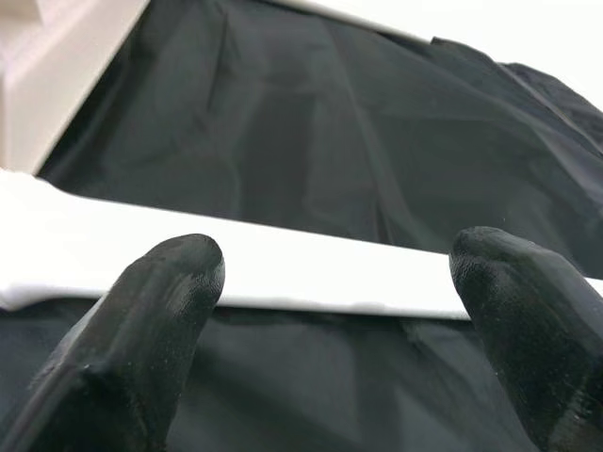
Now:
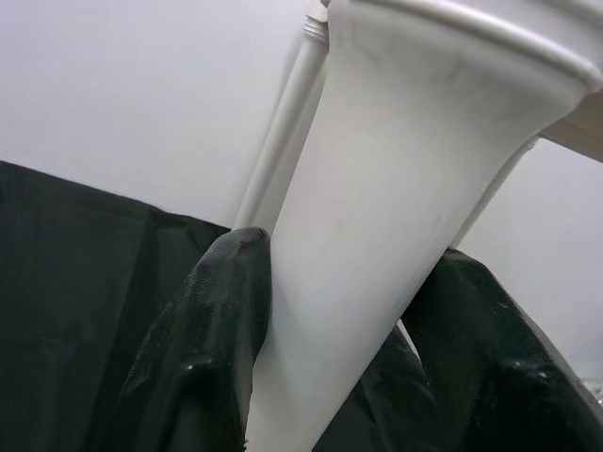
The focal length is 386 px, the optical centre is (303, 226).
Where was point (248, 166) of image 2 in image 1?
out of view
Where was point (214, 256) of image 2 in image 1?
on the gripper
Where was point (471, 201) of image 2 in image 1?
out of view
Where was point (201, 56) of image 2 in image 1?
out of view
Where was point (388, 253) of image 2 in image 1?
out of view
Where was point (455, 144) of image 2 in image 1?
out of view
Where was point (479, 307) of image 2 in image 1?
on the gripper
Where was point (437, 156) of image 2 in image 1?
out of view
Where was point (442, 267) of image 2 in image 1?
on the gripper
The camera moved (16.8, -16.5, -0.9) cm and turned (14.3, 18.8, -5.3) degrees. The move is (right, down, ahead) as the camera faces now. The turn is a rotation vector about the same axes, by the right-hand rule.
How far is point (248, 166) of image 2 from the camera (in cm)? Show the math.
In image 1: out of view, so can't triangulate
Estimated depth ≈ 62.7 cm
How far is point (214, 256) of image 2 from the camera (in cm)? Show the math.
In image 1: it moves with the camera, so can't triangulate
Estimated depth ≈ 7.4 cm
